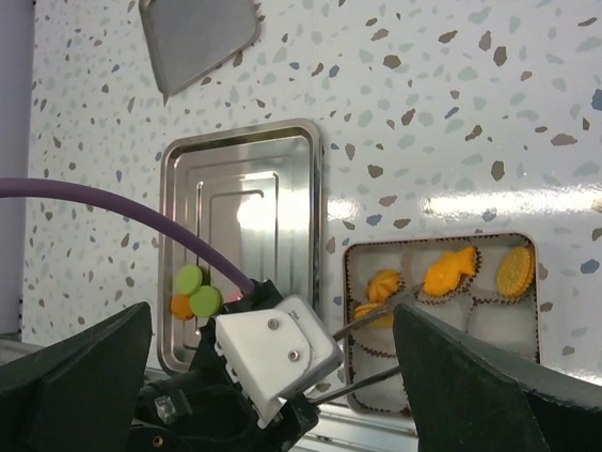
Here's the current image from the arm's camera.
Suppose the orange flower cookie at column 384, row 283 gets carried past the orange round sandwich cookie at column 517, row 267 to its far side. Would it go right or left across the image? right
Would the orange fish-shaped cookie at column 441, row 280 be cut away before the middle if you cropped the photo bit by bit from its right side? yes
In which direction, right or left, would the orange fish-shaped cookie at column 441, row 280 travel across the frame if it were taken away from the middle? right
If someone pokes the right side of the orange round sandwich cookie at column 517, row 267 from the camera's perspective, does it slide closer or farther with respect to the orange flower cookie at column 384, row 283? closer
